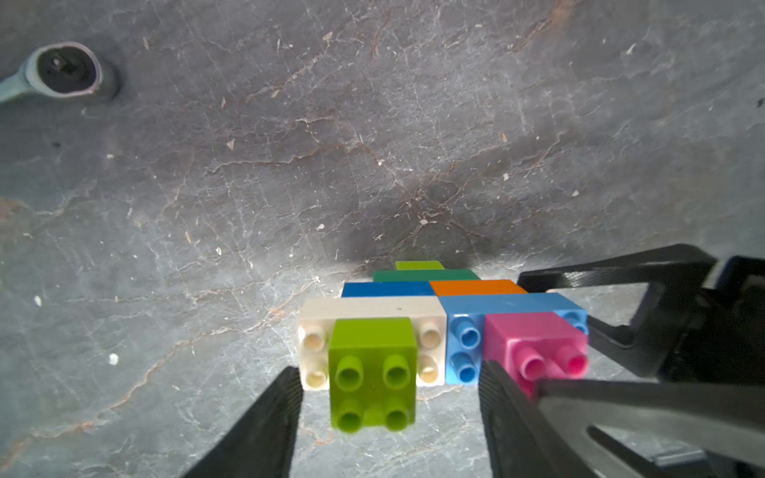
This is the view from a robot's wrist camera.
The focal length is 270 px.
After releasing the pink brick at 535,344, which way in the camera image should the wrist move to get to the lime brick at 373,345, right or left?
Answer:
Left
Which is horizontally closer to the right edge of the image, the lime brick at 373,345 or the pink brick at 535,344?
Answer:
The pink brick
